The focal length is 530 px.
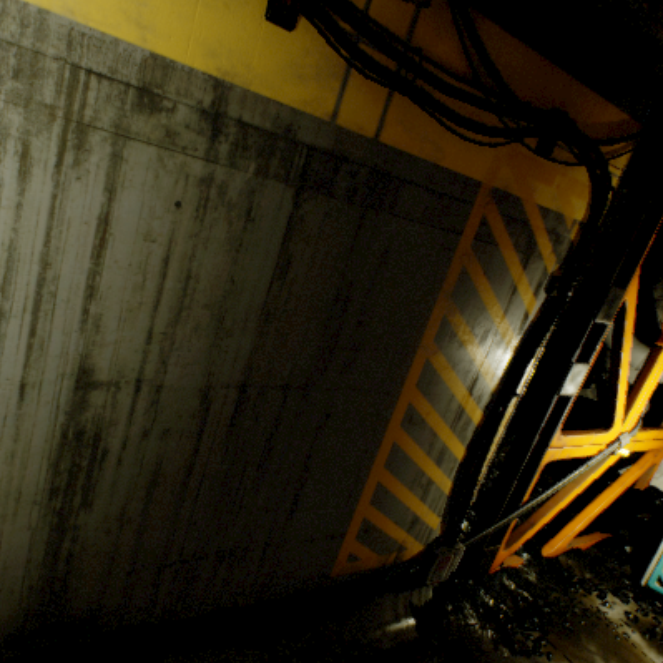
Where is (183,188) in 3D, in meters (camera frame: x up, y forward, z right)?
(0.91, 3.30, -0.95)

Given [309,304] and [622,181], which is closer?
[309,304]

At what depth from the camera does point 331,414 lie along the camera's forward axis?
495 centimetres

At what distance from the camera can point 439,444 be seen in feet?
20.4

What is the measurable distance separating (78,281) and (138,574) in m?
2.64

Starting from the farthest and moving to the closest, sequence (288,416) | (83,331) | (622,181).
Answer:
(622,181)
(288,416)
(83,331)

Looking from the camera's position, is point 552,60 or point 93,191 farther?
point 552,60

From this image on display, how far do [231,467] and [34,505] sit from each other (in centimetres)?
157

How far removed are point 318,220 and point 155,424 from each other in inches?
77.2

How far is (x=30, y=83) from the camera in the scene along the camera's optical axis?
260cm

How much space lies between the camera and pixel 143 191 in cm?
316

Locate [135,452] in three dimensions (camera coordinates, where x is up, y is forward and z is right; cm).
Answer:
(-92, 382, -148)

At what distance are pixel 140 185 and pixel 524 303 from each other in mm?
4416

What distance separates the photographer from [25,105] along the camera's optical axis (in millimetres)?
2616

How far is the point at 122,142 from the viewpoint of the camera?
2.97m

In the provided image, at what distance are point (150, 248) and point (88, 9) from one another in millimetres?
1324

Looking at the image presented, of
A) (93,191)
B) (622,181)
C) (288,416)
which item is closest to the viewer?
(93,191)

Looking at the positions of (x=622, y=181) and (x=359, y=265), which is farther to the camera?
(x=622, y=181)

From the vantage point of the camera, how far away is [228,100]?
327cm

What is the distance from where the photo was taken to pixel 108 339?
337 centimetres

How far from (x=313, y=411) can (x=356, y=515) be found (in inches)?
66.9

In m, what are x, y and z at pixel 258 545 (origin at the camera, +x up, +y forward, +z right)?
(-2.08, 5.06, -0.73)

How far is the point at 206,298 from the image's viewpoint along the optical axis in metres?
3.70
